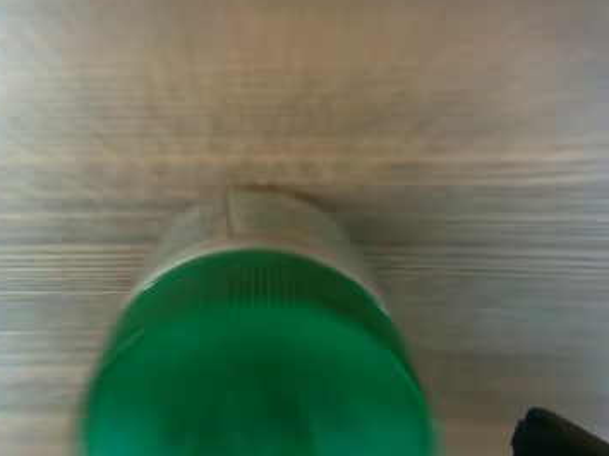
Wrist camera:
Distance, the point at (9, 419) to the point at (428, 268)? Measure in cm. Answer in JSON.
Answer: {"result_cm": 15.2}
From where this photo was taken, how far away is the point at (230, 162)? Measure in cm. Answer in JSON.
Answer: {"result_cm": 16.2}
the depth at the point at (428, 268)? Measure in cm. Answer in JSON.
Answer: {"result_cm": 17.4}
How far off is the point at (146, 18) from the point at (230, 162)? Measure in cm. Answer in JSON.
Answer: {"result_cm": 4.6}
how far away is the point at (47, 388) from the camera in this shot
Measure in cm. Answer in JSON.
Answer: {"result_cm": 18.0}
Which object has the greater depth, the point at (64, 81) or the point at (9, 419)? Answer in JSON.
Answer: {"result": "point at (9, 419)"}
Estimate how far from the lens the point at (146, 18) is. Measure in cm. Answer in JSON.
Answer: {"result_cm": 15.0}
